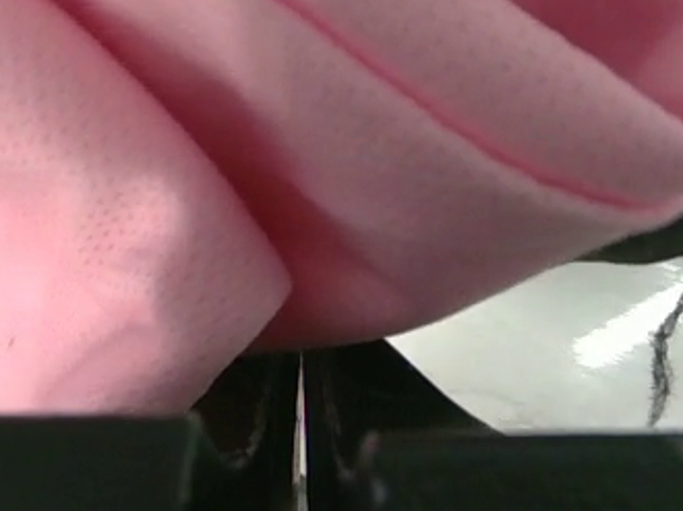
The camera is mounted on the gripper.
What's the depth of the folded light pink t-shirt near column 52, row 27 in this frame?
8.1 centimeters

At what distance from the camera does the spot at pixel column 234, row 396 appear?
8.6 centimeters

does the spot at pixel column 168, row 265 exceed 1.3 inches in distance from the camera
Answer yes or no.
Yes

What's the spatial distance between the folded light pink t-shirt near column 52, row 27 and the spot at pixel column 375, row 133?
3.5 centimeters

